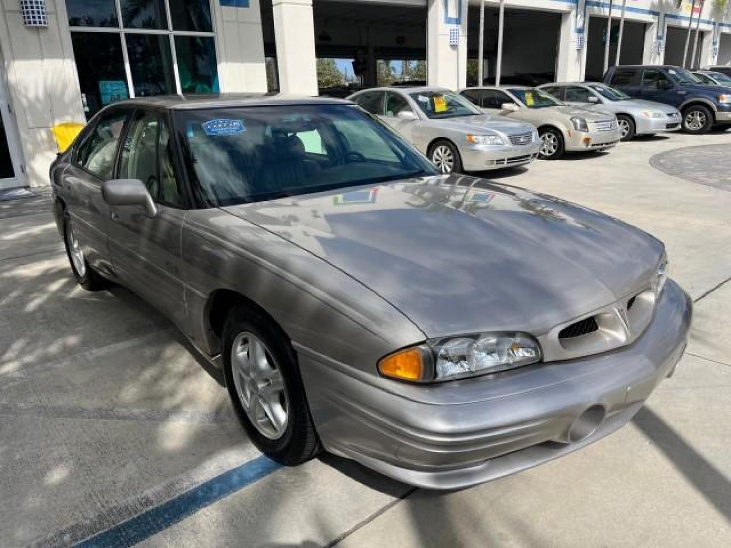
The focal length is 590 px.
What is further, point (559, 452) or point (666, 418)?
point (666, 418)

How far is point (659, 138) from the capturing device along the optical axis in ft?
47.8

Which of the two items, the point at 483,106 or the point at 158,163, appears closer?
the point at 158,163

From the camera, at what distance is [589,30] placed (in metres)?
31.7

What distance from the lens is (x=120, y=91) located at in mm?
11078

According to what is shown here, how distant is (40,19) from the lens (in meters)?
9.63

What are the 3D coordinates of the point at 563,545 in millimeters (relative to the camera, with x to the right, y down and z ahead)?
(701, 959, 2068)

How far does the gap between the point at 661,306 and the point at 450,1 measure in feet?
50.9

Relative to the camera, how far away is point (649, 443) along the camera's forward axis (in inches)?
103

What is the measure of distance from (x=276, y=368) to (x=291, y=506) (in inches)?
21.3

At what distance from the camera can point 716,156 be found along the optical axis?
11352 millimetres

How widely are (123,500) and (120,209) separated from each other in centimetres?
177

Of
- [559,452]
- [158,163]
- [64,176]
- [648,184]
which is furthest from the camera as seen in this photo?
[648,184]

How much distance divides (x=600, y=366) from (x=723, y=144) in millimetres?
13366

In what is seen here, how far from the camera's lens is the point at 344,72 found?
69438 mm

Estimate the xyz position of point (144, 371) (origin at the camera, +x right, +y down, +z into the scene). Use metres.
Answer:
(-1.30, 0.57, 3.44)

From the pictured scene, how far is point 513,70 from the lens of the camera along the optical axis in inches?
1464

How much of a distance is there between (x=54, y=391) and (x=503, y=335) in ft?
8.50

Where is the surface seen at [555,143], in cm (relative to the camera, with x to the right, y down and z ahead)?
(373, -256, 1151)

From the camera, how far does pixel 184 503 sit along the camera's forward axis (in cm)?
235

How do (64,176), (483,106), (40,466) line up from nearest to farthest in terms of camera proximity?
(40,466) < (64,176) < (483,106)

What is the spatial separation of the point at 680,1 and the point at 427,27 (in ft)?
55.4

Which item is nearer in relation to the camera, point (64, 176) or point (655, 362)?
point (655, 362)
